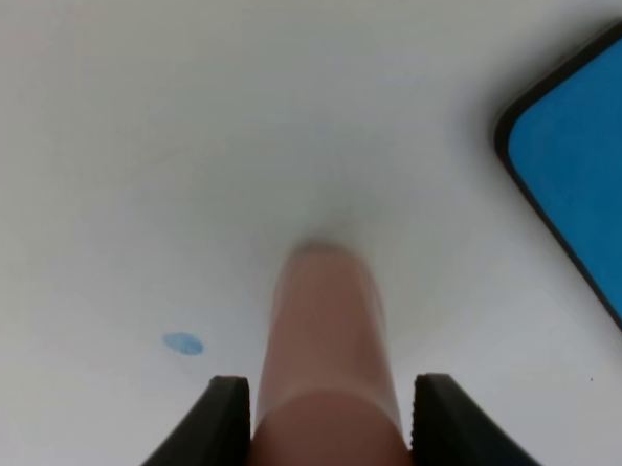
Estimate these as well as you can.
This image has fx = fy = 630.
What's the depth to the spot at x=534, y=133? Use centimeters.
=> 15.3 cm
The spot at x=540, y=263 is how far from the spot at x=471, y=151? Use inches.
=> 1.4 in
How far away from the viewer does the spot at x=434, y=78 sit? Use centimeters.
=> 15.2 cm
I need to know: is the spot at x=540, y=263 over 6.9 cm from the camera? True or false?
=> true
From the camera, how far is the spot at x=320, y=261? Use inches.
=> 6.3 in
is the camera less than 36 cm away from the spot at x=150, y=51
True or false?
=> true
